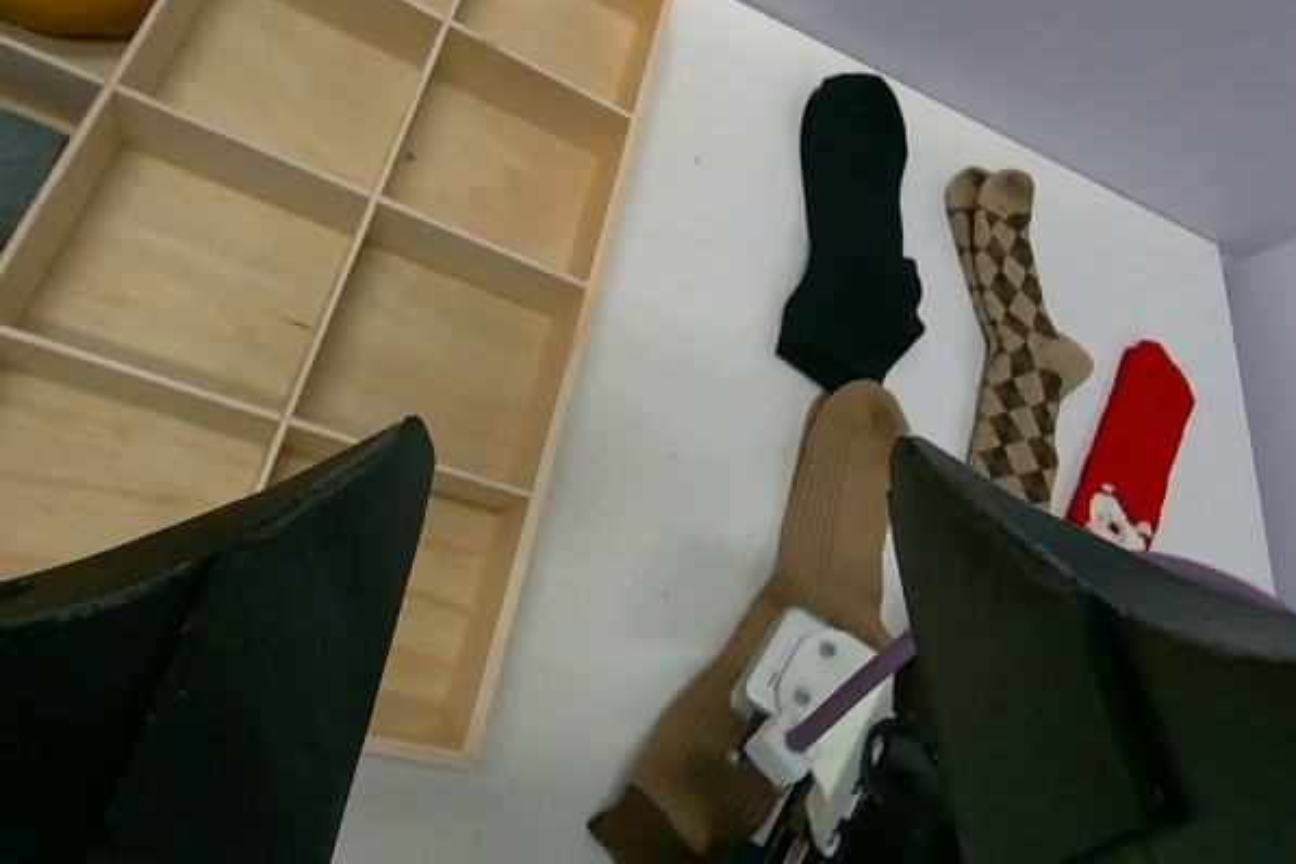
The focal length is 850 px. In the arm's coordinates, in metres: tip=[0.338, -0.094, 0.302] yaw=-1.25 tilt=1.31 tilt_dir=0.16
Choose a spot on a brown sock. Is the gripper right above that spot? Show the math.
Brown sock: at (687, 804)
Going straight down, the gripper lands at: (353, 591)
Offset right in the image ~ 0.170 m
Offset up in the image ~ -0.091 m
Image right, in the arm's axes = (cos(yaw), sin(yaw)) = (cos(-1.25), sin(-1.25)) = (0.315, -0.949)
Image up, in the arm's axes = (-sin(yaw), cos(yaw)) = (0.949, 0.315)
Move = offset right * image right + offset up * image up = 0.170 * (0.315, -0.949) + (-0.091) * (0.949, 0.315) = (-0.033, -0.190) m
New position = tip + move = (0.338, -0.094) + (-0.033, -0.190) = (0.305, -0.284) m
Length of the move = sqrt((-0.033)**2 + (-0.190)**2) = 0.193 m
Lined up (within 0.02 m)? 0.193 >= 0.02, so no
